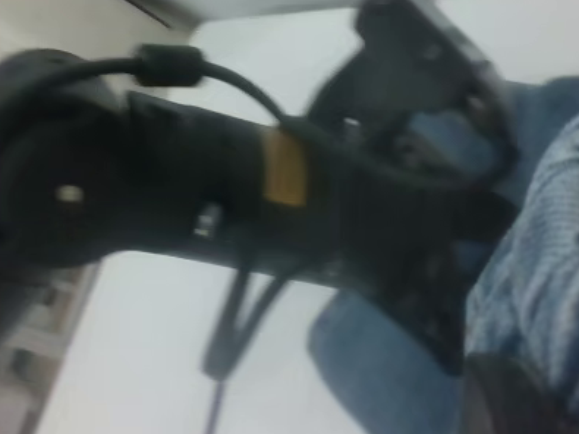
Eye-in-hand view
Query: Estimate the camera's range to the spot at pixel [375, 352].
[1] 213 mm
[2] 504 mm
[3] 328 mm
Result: [2] 504 mm
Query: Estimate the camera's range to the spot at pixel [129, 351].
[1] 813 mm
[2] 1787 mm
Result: [1] 813 mm
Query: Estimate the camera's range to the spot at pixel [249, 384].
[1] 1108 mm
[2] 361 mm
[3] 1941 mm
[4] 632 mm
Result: [4] 632 mm
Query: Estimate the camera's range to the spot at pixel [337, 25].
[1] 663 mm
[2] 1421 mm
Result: [1] 663 mm
